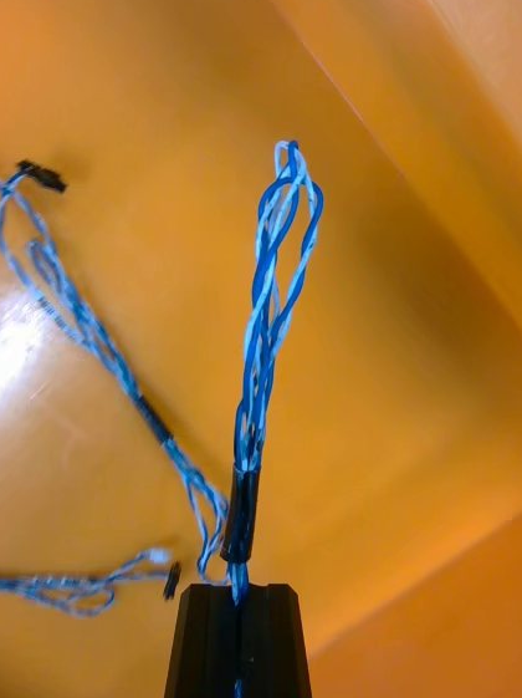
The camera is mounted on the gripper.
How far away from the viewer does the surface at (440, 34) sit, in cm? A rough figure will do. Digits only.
10
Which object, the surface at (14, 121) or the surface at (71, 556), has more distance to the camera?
surface at (71, 556)
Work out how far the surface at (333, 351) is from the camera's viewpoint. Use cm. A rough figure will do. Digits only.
18
